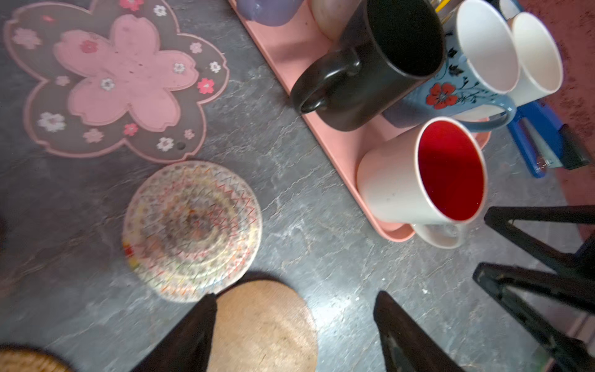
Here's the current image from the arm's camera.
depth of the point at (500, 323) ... 283 millimeters
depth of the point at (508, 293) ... 127 millimeters
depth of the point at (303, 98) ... 171 millimeters
